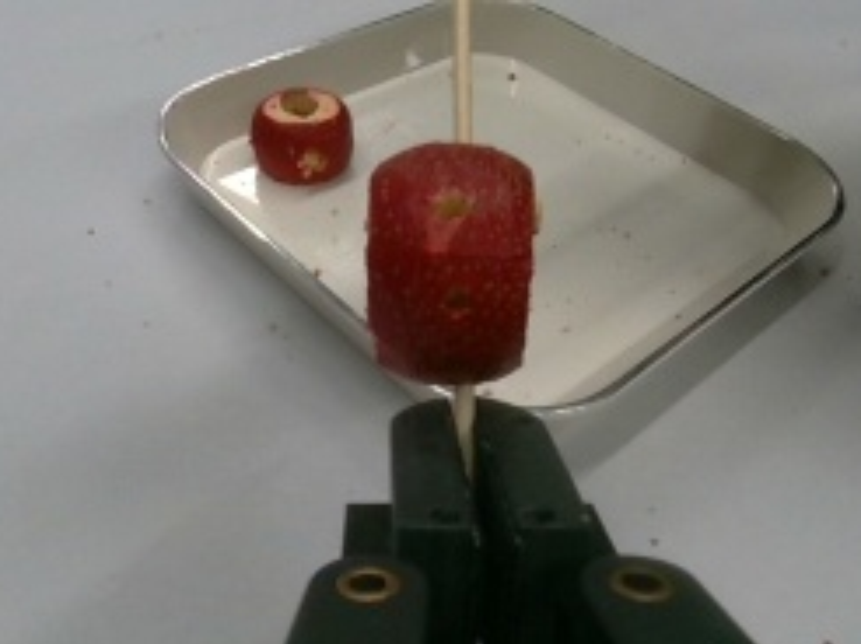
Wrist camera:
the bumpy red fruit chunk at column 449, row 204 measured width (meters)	0.017
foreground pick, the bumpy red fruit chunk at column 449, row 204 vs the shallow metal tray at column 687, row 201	bumpy red fruit chunk
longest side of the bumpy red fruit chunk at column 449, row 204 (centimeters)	2.5
